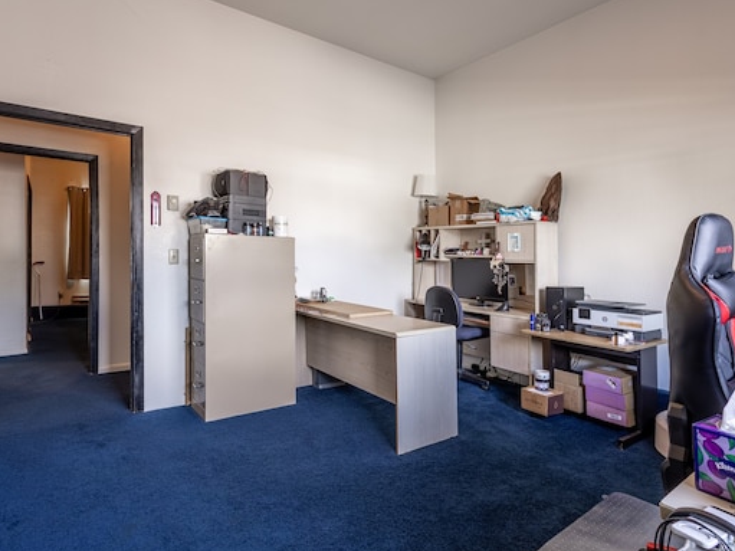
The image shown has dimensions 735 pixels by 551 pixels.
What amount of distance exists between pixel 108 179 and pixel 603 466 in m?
5.02

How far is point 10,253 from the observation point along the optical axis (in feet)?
18.0

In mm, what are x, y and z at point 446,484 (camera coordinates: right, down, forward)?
(417, 1100, 2382)

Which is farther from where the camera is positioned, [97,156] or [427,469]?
[97,156]

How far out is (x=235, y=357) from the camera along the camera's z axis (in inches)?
134

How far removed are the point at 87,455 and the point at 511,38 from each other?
4.78 m

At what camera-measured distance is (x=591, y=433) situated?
3079 mm

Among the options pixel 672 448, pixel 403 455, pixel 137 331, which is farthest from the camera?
pixel 137 331

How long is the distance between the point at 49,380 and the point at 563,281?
16.1ft

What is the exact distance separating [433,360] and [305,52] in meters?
3.15

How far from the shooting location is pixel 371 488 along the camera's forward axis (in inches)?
92.3

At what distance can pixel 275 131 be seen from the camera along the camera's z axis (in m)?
4.08

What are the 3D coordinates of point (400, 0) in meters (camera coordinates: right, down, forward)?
(0.27, -2.25, 3.73)

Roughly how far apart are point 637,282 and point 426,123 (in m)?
2.87

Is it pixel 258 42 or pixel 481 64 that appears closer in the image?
pixel 258 42

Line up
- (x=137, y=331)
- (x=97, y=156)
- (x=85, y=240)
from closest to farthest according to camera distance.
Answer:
1. (x=137, y=331)
2. (x=97, y=156)
3. (x=85, y=240)

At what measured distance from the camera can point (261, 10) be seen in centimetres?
388

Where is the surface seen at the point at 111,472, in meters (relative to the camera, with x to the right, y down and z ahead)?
(-1.43, 1.10, 2.52)

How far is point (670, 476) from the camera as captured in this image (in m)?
1.44

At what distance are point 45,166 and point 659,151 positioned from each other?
8986 mm

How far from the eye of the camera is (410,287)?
202 inches

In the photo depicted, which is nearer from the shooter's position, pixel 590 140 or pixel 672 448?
pixel 672 448

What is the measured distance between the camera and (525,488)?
2.33 m
